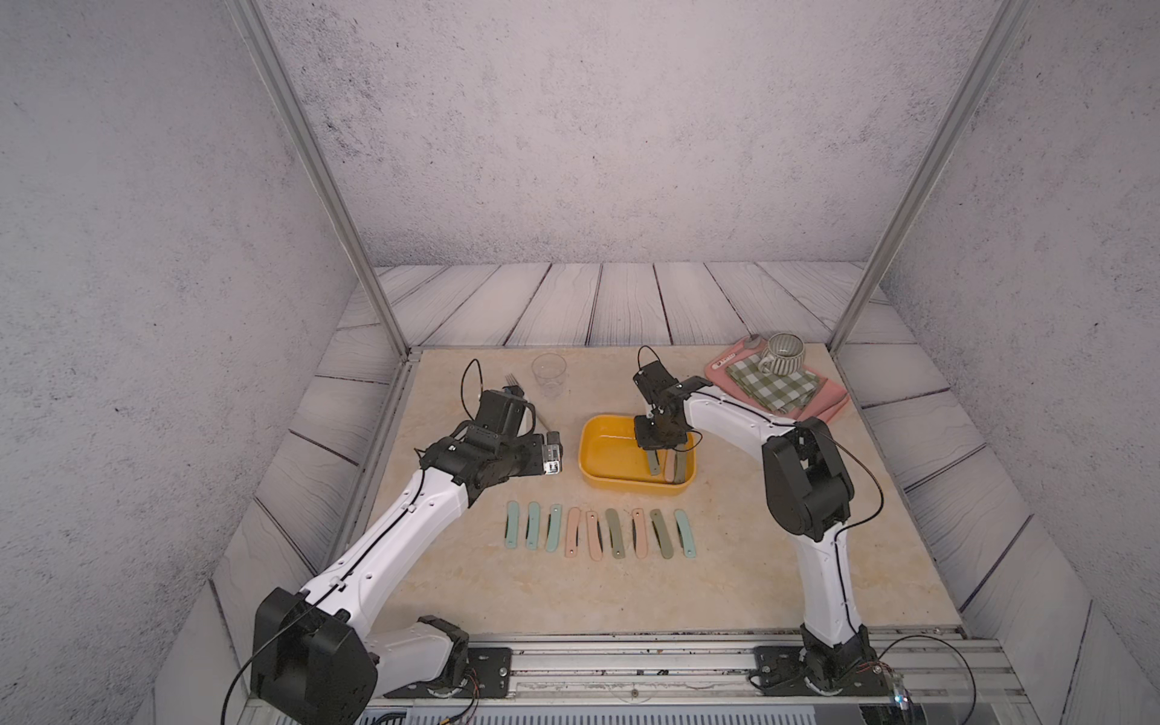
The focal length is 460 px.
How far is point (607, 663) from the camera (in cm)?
76.2
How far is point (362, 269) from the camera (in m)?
1.048
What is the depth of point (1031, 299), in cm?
70.5
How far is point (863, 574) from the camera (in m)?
0.853
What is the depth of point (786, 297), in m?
1.162
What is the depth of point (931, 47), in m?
0.761
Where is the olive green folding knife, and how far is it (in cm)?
(617, 542), 89.0 cm
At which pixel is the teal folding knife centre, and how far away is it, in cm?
(685, 536), 89.2 cm
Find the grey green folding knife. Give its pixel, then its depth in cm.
(662, 534), 90.3 cm
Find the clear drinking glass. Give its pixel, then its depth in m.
(550, 379), 1.147 m
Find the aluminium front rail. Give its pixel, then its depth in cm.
(572, 678), 74.9 cm
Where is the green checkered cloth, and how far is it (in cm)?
(782, 394), 112.0 cm
